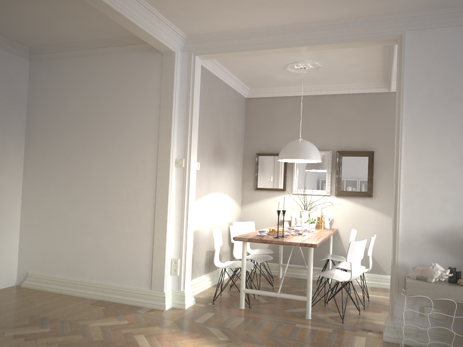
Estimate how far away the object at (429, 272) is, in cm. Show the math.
Edge pixels: (410, 277), (449, 270)
Physical size ~ 31.3 cm
Size in pixels = sqrt((449 - 410)**2 + (277 - 270)**2) = 40 px
Focal length ~ 400 px
Distance = focal length * physical size / size in pixels = 400 * 31.3 / 40 = 313.0 cm
